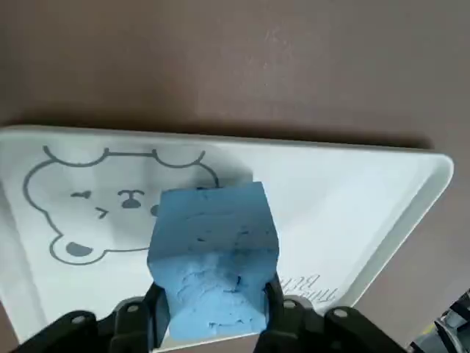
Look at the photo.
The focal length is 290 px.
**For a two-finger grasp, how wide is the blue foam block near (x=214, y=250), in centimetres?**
5.5 cm

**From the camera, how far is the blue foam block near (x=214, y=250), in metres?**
0.122 m

